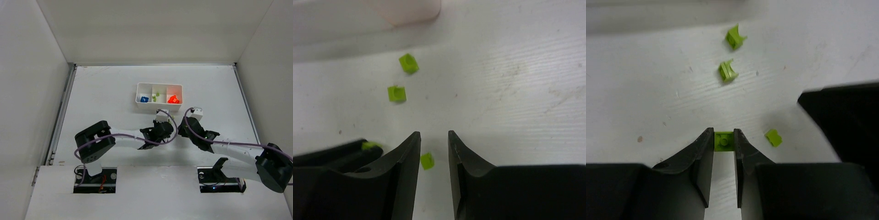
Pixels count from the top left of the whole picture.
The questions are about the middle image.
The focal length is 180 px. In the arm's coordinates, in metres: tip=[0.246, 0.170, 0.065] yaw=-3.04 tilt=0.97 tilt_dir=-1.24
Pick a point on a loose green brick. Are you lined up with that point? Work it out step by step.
Loose green brick: pixel (427, 161)
Going straight down, the gripper lands at: (449, 131)
Gap right in the picture ≈ -0.024 m
Gap up in the picture ≈ -0.032 m
Picture right, in the arm's axes = (cos(yaw), sin(yaw)) = (cos(-3.04), sin(-3.04)) = (-0.995, -0.101)
Picture up, in the arm's axes = (-sin(yaw), cos(yaw)) = (0.101, -0.995)
Move = gap right · picture right + gap up · picture up = -0.024 · (-0.995, -0.101) + (-0.032) · (0.101, -0.995) = (0.021, 0.034) m
New position = tip + move = (0.246, 0.170) + (0.021, 0.034) = (0.267, 0.204) m
Length of the move = √(0.021² + 0.034²) = 0.040 m
Lined up (within 0.02 m)? 0.040 ≥ 0.02, so no
